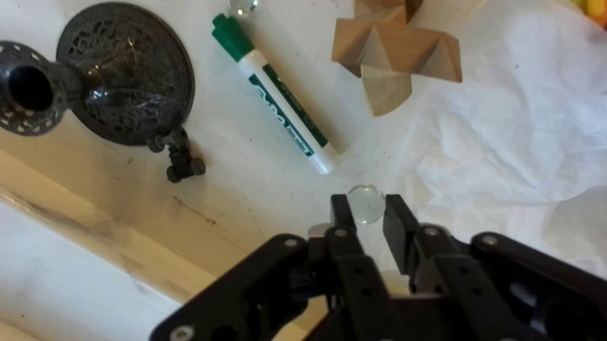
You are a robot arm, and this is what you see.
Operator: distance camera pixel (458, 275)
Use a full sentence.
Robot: The camera depth at pixel (458, 275) is 95 mm.
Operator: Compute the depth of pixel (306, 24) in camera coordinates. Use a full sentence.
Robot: Along the camera's viewing axis, pixel (306, 24) is 219 mm out.
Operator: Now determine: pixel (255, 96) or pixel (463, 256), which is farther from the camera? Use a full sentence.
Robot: Comparing pixel (463, 256) and pixel (255, 96), the more distant object is pixel (255, 96).
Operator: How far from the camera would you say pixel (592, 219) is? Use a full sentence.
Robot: The camera is separated from pixel (592, 219) by 233 mm.
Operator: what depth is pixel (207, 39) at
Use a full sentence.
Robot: Looking through the camera, pixel (207, 39) is about 227 mm away.
